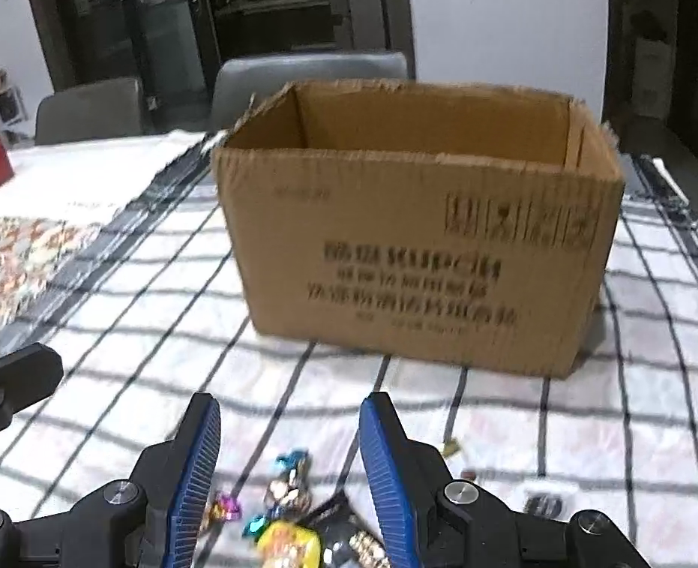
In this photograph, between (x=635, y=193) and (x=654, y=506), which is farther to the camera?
(x=635, y=193)

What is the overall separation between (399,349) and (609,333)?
171 millimetres

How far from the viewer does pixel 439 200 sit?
0.761 feet

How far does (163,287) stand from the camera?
0.408 meters

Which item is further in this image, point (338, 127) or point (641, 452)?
point (338, 127)

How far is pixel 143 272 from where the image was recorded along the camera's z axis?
43.0cm

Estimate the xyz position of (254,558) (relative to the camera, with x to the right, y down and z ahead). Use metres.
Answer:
(-0.047, 0.148, 0.214)

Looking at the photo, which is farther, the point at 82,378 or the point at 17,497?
the point at 82,378

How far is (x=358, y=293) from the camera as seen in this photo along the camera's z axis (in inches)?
11.42

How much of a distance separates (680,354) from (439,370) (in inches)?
7.95

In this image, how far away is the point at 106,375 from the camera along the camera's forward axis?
32.3cm

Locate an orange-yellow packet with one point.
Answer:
(287, 565)

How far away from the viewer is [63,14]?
4.945 feet

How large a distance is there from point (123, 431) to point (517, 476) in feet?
0.848

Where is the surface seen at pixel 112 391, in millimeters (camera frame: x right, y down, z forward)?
(-176, 82, 310)

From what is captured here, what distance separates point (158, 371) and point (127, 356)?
38mm

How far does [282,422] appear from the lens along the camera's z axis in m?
0.286

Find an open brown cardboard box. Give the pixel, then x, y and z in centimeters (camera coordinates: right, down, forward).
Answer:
[422, 244], at (4.1, -2.1, 25.3)

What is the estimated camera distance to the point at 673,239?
41.0 centimetres
